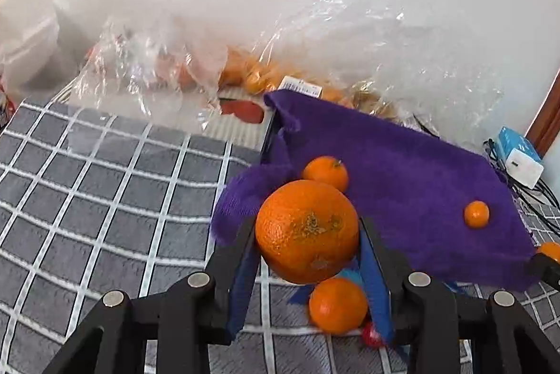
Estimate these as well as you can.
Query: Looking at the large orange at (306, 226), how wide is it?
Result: 1.5 in
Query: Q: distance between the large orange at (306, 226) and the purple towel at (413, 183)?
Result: 10.8 in
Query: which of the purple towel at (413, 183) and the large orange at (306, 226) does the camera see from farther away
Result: the purple towel
